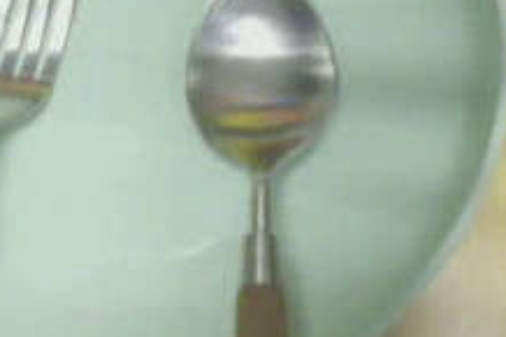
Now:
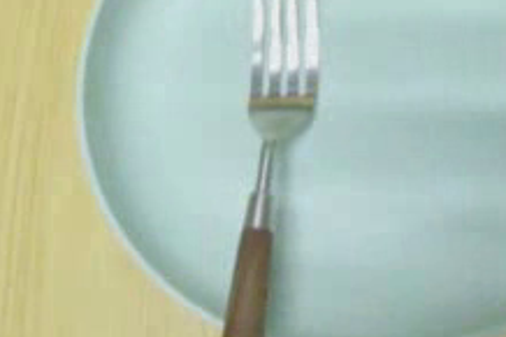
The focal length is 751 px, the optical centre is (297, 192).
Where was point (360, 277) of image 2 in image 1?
[56, 312]
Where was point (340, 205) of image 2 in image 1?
[50, 220]
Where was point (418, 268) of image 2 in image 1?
[124, 314]
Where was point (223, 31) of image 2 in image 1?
out of view
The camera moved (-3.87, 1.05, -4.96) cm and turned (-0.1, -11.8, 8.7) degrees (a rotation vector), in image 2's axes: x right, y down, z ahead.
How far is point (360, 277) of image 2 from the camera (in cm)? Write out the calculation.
Match in image 1: (56, 312)
Lens distortion: too large to triangulate
Depth ≈ 24.1 cm
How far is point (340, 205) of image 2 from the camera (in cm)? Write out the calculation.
Match in image 1: (50, 220)
Lens distortion: too large to triangulate
Depth ≈ 25.1 cm
